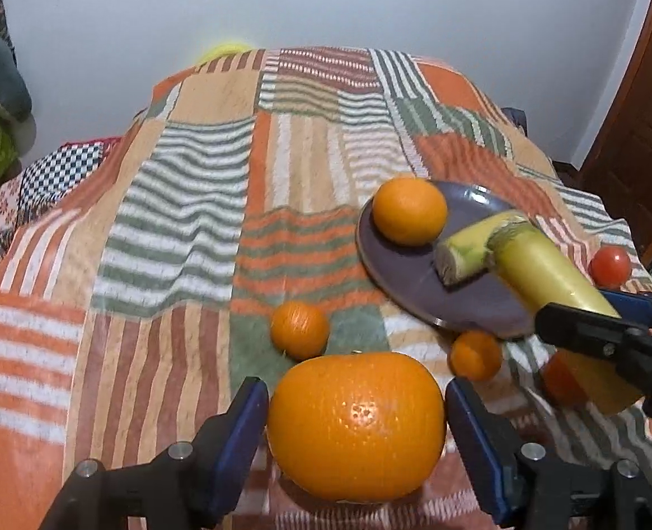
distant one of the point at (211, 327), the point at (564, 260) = the point at (211, 327)
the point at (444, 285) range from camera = 26.7 cm
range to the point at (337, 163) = 39.3 cm
